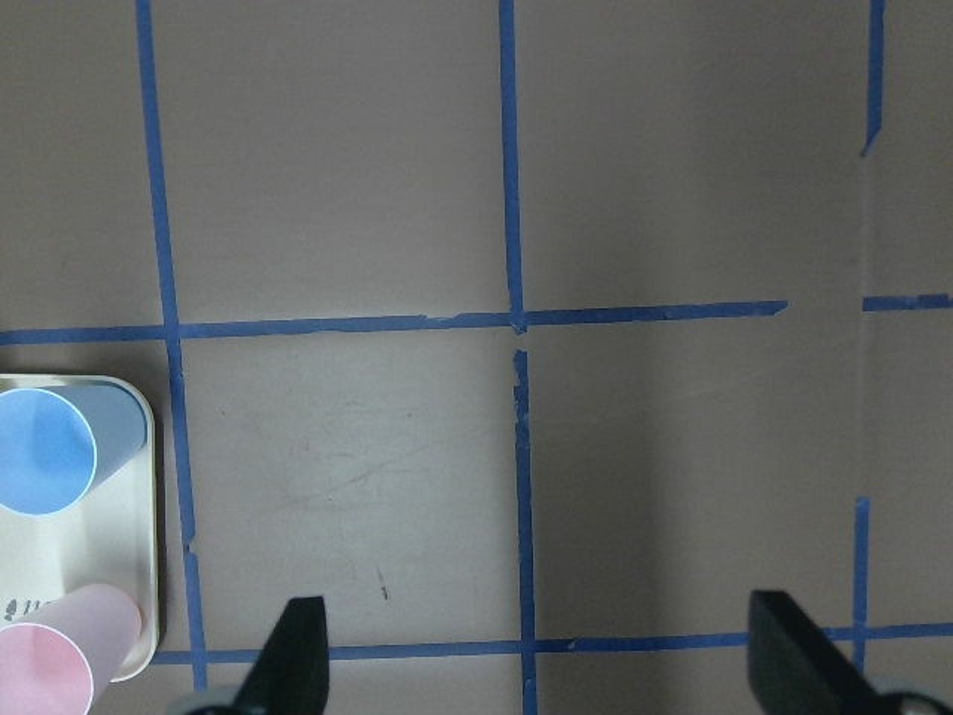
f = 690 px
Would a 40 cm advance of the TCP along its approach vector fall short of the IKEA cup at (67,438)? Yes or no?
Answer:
no
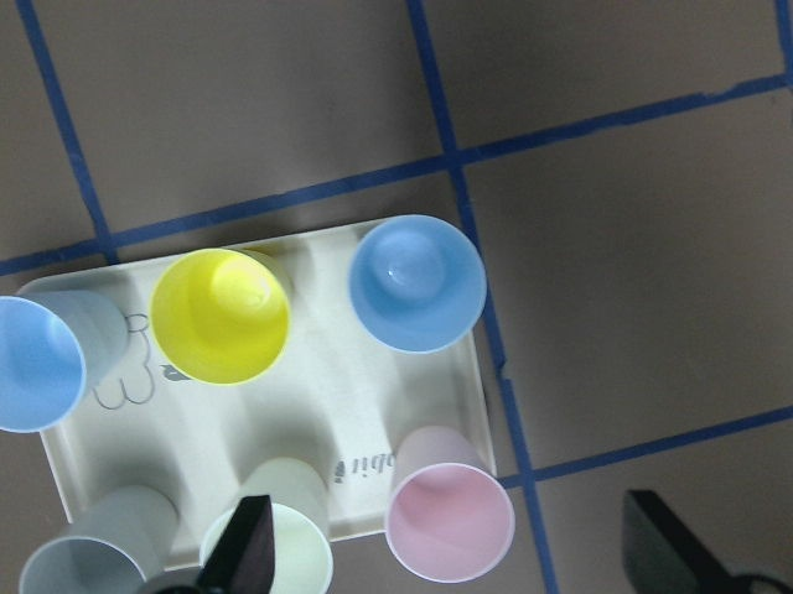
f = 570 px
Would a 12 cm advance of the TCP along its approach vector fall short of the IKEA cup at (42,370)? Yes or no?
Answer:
yes
